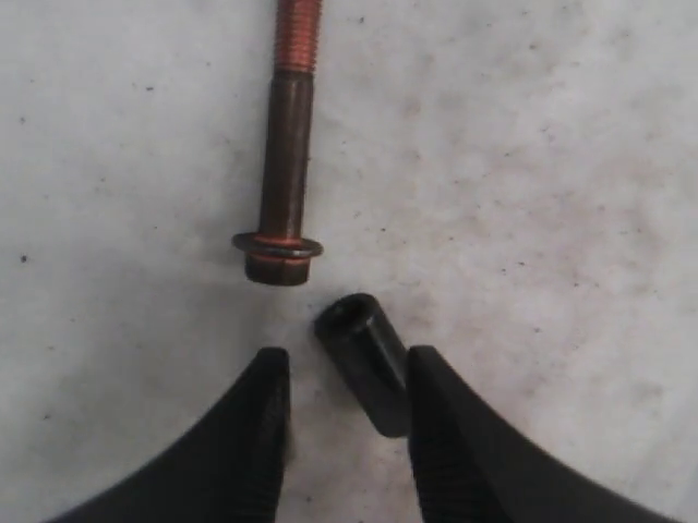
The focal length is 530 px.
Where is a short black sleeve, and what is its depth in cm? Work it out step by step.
Pixel: (365, 360)
Endpoints: (347, 383), (404, 347)
Size in the image = √((404 - 347)² + (383 - 347)²) = 67 px
Physical size ≈ 1.7 cm
Depth = focal length × physical size / size in the image = 530 × 1.7 / 67 = 13.4 cm
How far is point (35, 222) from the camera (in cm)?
10.9
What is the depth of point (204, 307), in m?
0.12
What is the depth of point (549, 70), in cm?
13.8
